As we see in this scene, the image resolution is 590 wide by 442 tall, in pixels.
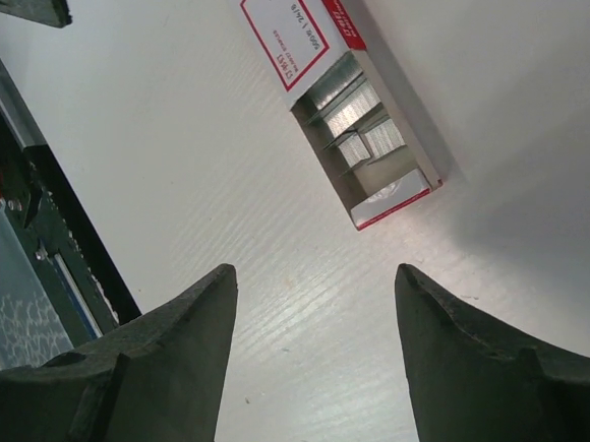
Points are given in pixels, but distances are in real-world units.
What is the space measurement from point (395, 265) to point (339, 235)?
2.9 cm

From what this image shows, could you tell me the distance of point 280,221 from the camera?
0.699ft

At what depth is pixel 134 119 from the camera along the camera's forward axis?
10.83 inches

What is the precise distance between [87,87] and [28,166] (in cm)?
14.1

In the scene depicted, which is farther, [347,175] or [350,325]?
[350,325]

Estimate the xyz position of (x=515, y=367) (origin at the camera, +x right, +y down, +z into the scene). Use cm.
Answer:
(3.3, 2.2, 6.3)

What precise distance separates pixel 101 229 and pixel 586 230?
32.5 centimetres

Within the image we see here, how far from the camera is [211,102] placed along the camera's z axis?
22.4cm

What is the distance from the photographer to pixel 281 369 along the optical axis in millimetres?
244

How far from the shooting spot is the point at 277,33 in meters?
0.169

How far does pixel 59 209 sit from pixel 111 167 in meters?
0.115

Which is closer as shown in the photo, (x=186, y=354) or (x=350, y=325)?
(x=186, y=354)

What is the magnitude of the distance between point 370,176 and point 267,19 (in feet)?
0.240

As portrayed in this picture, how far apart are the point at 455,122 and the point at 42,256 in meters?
0.422

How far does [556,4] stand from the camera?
0.383 ft

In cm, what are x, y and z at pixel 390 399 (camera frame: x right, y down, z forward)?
(4.4, 8.1, 19.6)

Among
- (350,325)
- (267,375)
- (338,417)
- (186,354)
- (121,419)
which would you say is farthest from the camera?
(267,375)

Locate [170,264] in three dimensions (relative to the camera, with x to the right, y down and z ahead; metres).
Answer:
(-0.082, 0.029, 0.293)

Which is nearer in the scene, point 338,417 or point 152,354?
point 152,354

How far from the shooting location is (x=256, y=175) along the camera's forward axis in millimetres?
216

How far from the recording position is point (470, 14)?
13.2cm

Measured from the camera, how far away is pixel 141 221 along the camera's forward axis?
30.4 cm

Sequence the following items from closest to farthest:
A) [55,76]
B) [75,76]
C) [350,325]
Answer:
[350,325] → [75,76] → [55,76]
